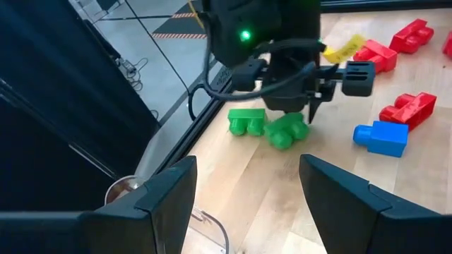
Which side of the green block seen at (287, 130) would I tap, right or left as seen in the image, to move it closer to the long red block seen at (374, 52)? left
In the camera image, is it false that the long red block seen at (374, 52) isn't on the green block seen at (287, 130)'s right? yes
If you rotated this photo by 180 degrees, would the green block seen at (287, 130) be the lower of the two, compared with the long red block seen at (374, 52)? no
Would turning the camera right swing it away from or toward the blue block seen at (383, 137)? toward
